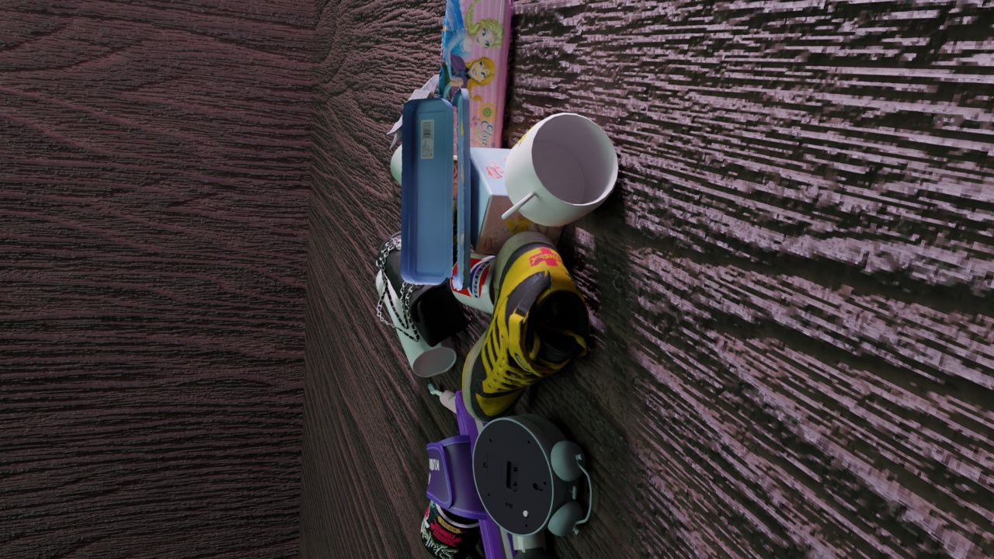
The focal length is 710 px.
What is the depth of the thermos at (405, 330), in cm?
115.2
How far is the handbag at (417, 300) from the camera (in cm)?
104.0
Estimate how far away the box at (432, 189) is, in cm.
77.2
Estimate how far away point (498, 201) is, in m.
0.730
